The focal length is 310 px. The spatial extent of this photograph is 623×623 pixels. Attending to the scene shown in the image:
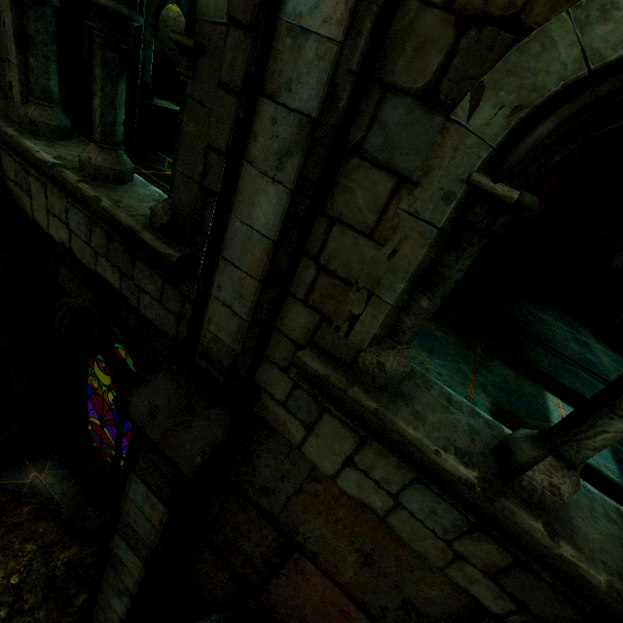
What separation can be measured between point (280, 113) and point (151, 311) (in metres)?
2.10

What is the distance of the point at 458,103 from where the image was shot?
1.26 meters

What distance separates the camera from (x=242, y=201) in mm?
1769

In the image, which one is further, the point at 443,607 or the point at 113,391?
the point at 113,391

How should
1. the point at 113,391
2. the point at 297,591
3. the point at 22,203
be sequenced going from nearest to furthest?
1. the point at 297,591
2. the point at 22,203
3. the point at 113,391

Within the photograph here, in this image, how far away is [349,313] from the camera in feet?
5.97

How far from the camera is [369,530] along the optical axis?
2318mm

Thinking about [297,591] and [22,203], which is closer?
[297,591]

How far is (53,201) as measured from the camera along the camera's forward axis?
10.2ft

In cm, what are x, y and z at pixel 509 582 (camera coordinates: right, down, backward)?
(118, 161, -185)

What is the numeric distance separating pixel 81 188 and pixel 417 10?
8.41ft

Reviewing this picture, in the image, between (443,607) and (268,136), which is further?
(443,607)

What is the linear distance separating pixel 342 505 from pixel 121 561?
9.57ft

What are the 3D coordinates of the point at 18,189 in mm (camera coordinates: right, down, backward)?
(-3180, -1328, -3387)

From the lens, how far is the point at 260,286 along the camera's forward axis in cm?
190

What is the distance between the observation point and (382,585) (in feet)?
7.73

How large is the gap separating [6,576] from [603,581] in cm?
705

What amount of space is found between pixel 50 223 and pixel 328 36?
3447mm

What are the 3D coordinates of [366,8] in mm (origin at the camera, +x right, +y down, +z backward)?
(206, -1137, -1168)

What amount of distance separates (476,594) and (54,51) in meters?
5.31

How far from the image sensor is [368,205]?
157 centimetres

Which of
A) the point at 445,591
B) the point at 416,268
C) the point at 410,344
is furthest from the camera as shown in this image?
the point at 445,591

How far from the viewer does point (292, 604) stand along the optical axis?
9.19ft
